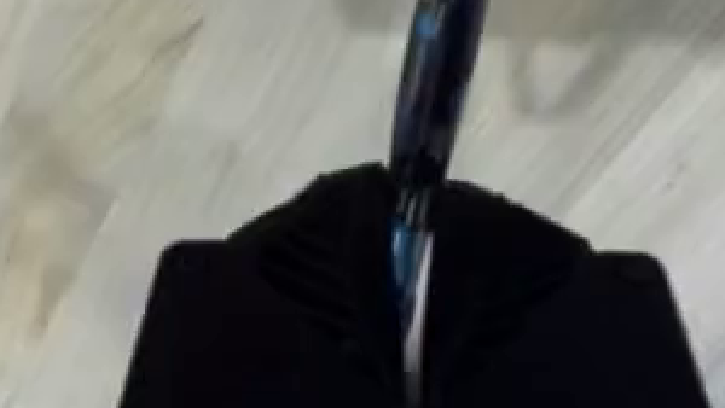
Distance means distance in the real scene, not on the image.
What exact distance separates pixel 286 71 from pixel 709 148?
139mm

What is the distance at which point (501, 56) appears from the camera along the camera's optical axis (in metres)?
0.271

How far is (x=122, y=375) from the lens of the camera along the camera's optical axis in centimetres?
38.5

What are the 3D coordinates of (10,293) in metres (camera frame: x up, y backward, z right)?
(-0.035, -0.366, -0.140)

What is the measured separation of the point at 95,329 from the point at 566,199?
199 millimetres

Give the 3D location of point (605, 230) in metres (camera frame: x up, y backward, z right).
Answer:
(-0.009, -0.303, 0.084)

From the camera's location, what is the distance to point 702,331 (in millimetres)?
323

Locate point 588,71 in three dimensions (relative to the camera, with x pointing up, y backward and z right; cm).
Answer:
(4.1, -26.9, 7.0)

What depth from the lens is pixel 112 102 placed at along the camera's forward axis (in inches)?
11.95

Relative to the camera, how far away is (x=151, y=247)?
34.0 cm

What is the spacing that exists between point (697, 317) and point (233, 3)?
19.8 cm

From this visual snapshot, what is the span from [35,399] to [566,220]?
0.248 meters

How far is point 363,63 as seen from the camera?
280mm

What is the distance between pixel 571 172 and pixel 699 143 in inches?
1.64

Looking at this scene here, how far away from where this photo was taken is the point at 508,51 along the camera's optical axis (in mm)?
269

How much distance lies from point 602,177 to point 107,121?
0.558 ft

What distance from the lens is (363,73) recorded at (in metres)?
0.282

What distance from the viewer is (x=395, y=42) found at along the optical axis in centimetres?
27.3
